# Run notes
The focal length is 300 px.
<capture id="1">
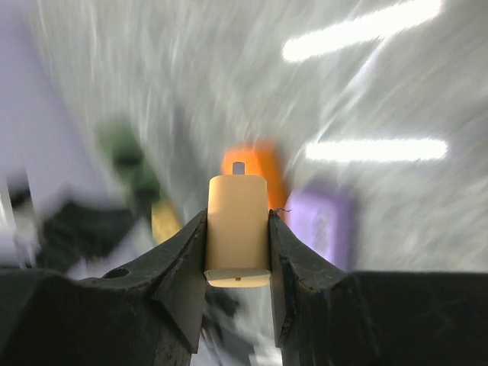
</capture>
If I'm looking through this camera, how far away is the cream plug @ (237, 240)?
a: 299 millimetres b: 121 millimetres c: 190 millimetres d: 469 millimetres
b
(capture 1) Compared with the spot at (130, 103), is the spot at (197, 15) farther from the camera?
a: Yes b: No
b
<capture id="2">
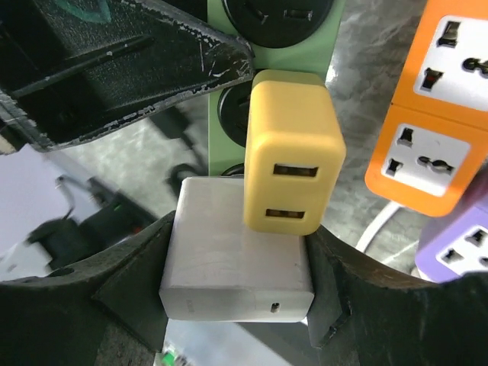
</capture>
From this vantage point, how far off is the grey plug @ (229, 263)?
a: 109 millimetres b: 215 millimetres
a
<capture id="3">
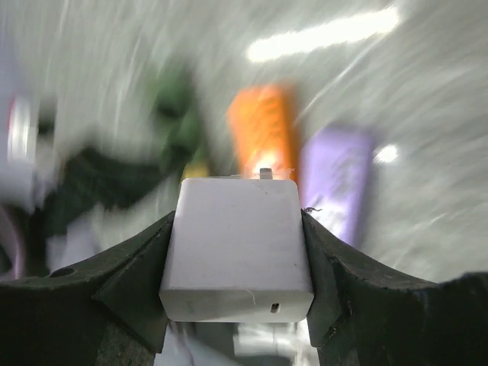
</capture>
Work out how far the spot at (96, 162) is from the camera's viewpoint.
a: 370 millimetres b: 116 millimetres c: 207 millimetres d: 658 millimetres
a
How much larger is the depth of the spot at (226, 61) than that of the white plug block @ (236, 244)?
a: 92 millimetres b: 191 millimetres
b
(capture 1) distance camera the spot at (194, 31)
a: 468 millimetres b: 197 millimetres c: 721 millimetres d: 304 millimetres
d
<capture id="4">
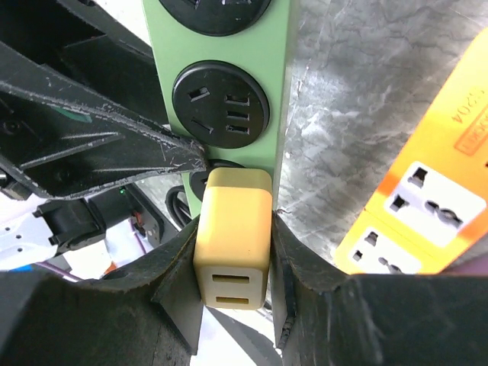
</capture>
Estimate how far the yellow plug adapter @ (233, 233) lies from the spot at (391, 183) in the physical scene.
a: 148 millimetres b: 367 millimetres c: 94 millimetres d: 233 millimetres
c
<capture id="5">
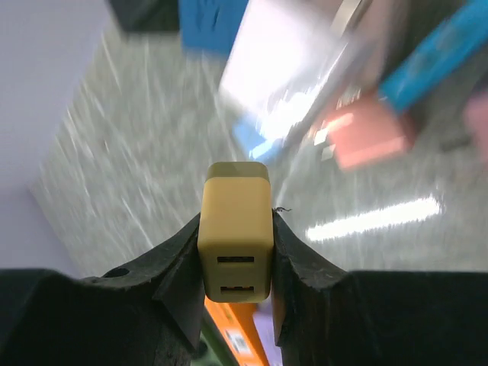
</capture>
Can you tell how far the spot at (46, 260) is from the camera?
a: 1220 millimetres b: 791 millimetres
b
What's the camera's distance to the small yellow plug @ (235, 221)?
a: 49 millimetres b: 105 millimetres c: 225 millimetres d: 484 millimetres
b
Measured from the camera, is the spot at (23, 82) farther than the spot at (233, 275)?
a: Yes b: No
a
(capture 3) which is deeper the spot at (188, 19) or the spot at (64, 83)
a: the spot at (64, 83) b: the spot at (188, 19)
a
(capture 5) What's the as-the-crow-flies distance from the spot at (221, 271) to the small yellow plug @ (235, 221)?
20 millimetres.
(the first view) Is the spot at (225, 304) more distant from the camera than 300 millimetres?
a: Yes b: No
a
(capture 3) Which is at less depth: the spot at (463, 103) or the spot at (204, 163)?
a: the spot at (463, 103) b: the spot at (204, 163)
a
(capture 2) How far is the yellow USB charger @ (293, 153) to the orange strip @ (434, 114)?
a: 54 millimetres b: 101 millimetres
b
